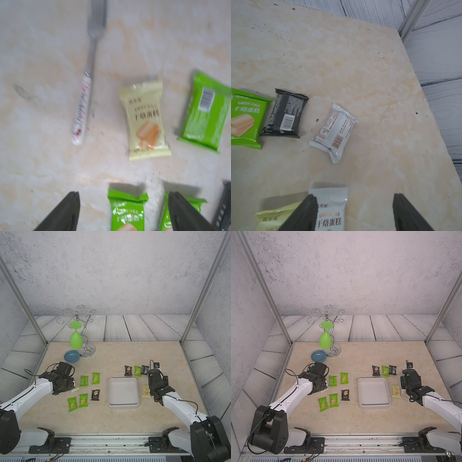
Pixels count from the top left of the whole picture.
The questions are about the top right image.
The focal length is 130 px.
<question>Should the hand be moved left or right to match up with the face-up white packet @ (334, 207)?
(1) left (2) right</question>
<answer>(1)</answer>
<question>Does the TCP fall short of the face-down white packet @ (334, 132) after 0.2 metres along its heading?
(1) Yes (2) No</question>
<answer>(2)</answer>
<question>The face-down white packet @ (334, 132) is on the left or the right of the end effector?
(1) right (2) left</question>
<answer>(2)</answer>
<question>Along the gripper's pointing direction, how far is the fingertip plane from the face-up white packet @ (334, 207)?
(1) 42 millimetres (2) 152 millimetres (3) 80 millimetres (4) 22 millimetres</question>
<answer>(1)</answer>
